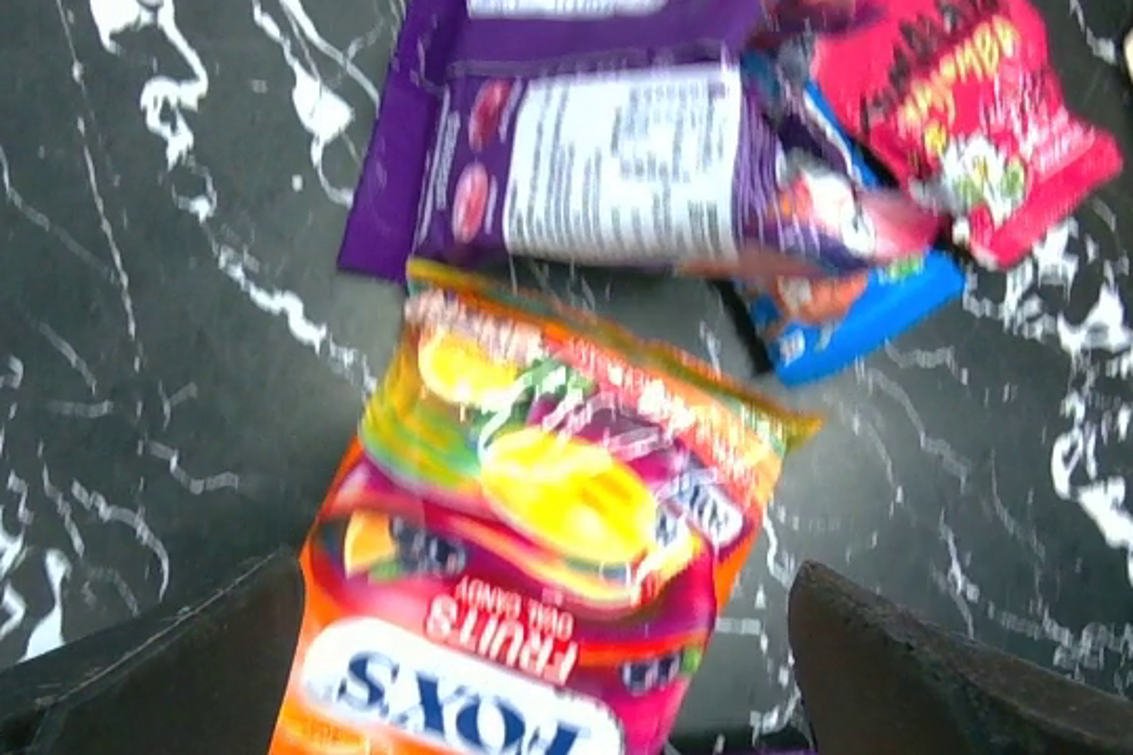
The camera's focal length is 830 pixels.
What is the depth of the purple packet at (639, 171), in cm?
19.1
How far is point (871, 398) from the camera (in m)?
0.281
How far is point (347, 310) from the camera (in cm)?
24.8
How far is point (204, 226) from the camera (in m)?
0.240
